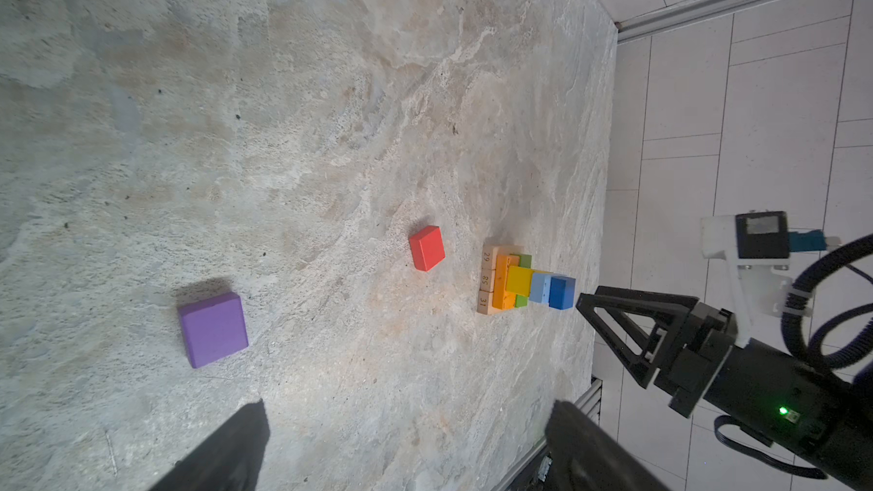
Considering the blue cube @ [562, 284] and the purple cube @ [212, 319], which is farther from the gripper's fingertip position?
the blue cube

The red cube @ [426, 242] stays put; if you carried the purple cube @ [212, 319] there, would you move it right or left across the image?
right

When the red cube @ [426, 242] is moved to the purple cube @ [212, 319], is the motion up or down in the image?
down

